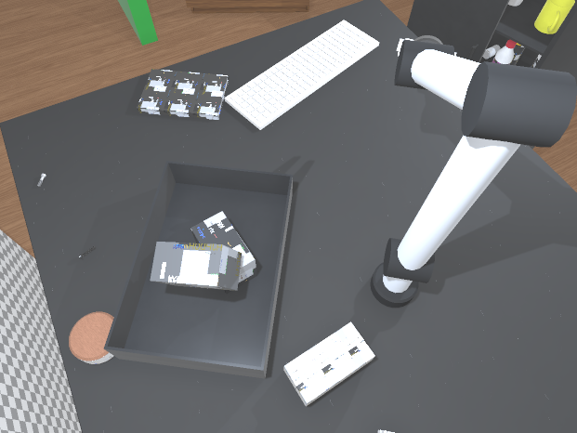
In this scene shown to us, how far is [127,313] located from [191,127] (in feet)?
1.528

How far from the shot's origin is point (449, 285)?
2.757ft

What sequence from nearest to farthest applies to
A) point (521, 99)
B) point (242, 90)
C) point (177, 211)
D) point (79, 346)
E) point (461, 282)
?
point (521, 99) → point (79, 346) → point (461, 282) → point (177, 211) → point (242, 90)

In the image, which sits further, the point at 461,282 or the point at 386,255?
the point at 461,282

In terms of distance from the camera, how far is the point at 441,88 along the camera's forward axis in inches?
19.57

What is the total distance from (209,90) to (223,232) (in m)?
0.440

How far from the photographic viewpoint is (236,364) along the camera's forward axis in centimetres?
69.2

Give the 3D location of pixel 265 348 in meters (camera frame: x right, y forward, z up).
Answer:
(-0.037, 0.705, -0.214)

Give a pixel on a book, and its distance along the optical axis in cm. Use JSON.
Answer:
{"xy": [183, 94], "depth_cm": 106.4}

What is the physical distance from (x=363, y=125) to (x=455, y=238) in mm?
342

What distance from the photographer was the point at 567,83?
353 mm

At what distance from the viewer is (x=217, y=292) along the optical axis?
827mm

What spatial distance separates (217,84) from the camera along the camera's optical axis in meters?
1.083

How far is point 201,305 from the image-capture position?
81.4cm

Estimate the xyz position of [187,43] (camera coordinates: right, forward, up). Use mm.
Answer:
(-552, 2375, 945)

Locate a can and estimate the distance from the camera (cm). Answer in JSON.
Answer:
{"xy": [91, 337], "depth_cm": 75.1}

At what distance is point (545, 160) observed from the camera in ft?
6.553

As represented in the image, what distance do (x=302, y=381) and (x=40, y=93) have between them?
83.73 inches

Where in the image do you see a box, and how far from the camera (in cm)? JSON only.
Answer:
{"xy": [328, 363], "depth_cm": 72.8}
